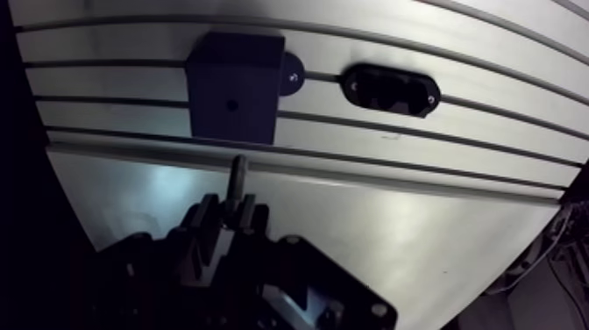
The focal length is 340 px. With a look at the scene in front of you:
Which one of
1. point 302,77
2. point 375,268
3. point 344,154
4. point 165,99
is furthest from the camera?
point 375,268

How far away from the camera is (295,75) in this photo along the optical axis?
312 mm

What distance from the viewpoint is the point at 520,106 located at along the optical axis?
1.055ft

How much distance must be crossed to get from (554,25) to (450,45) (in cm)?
13.2

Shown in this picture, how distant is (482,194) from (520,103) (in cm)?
14.6

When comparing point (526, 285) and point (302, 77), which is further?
point (526, 285)

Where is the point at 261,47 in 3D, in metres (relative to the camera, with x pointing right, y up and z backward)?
(-0.025, 0.108, -0.272)

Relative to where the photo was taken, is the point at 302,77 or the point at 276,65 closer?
the point at 276,65

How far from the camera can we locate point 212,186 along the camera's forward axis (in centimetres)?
41.8

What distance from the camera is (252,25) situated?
0.289 m

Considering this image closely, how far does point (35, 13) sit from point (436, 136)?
0.489 m

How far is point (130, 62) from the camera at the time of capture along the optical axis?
31.9 cm

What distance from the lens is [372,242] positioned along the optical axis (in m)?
0.484

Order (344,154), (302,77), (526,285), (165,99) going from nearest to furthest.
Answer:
(302,77)
(165,99)
(344,154)
(526,285)

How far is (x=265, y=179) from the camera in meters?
0.407

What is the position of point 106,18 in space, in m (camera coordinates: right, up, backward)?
(-0.192, 0.162, -0.284)

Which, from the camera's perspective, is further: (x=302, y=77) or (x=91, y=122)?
(x=91, y=122)

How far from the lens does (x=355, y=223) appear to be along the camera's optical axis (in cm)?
45.4

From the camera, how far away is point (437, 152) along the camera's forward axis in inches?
14.83

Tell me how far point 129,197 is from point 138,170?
6.6cm

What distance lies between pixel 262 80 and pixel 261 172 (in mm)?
165

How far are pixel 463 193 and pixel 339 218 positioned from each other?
175 mm

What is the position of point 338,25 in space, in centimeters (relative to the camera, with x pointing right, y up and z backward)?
(4.3, 13.5, -28.4)
